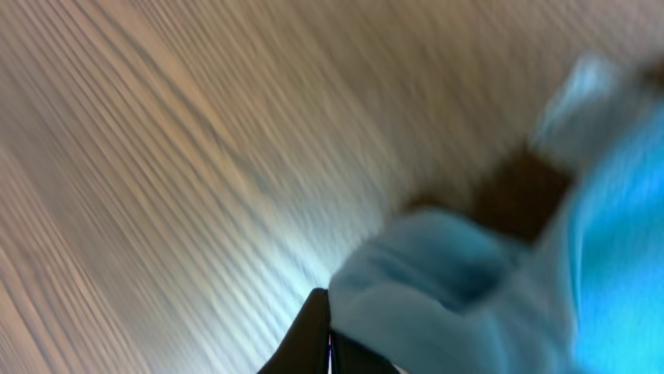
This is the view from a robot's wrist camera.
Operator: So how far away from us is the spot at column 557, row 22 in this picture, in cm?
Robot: 9.9 centimetres
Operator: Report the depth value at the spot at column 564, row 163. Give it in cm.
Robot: 10.3 centimetres
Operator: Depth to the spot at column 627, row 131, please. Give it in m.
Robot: 0.097 metres
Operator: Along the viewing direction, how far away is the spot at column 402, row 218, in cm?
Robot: 12.2 centimetres
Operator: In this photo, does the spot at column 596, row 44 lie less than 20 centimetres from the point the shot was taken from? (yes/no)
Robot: yes
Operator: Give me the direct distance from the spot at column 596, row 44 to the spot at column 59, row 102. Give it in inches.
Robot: 9.0 inches
